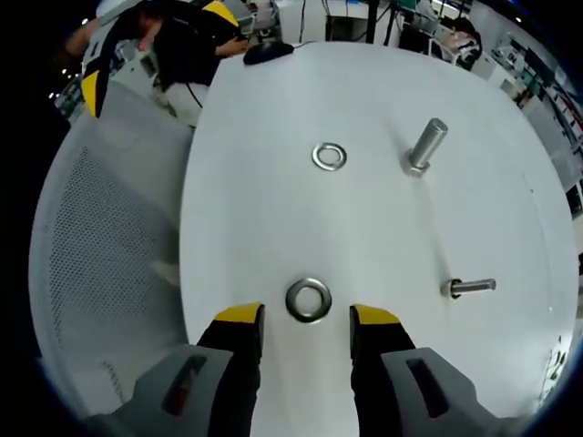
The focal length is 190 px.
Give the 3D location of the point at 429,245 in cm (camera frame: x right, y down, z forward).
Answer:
(11.8, 2.0, 14.5)

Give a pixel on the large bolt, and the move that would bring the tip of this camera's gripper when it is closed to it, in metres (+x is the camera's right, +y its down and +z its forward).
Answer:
(426, 145), offset (0.111, -0.131, 0.010)

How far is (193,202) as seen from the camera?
0.579 feet

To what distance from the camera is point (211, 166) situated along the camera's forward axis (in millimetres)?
191

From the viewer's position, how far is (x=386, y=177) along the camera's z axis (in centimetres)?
17.1

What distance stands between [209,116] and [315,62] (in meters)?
0.217

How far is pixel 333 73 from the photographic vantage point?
9.63 inches

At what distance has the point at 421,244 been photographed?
0.480 ft

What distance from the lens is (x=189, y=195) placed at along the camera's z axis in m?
0.180

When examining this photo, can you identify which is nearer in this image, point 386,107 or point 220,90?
point 386,107

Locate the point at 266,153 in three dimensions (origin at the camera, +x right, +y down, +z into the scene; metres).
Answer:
(-0.033, -0.072, 0.190)

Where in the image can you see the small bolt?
(472, 288)

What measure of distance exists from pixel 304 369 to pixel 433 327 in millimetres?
115

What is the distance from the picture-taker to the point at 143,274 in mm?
143

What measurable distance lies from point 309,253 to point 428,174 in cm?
15.3

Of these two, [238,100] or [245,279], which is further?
[238,100]

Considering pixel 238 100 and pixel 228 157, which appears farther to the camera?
pixel 238 100

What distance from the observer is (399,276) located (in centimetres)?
13.9

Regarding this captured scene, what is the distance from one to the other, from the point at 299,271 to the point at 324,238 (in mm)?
33
